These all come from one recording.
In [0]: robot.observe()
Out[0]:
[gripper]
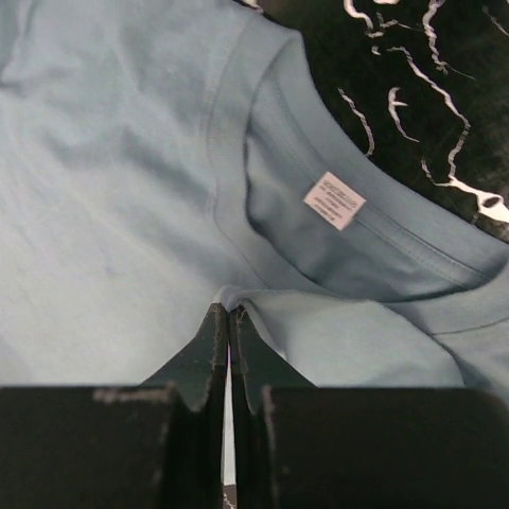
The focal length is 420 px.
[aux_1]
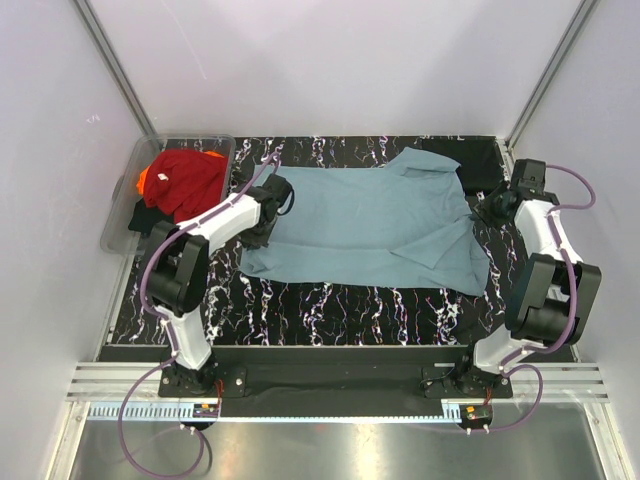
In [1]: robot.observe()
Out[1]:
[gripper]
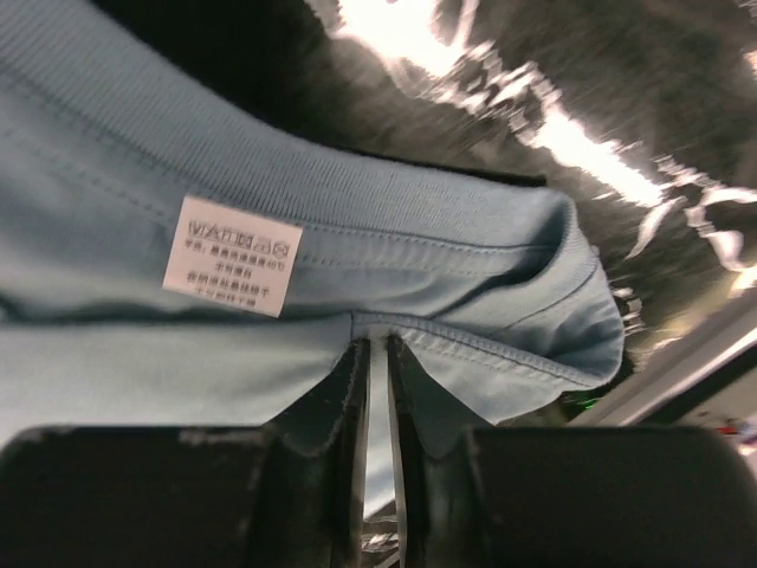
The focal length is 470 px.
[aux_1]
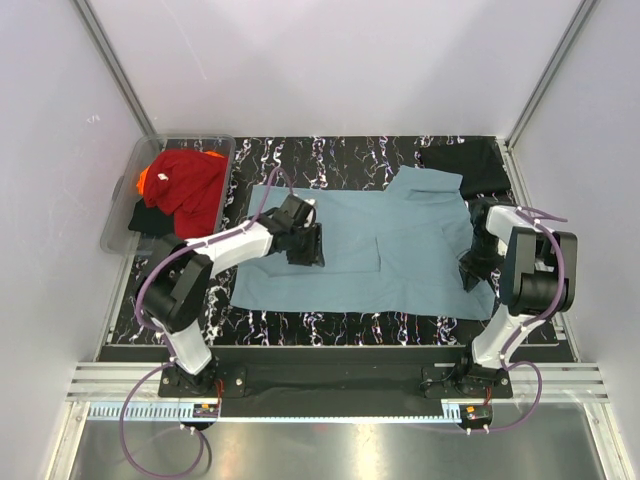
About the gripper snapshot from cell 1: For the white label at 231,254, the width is one inch.
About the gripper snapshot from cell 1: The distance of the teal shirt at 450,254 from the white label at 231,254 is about two inches.
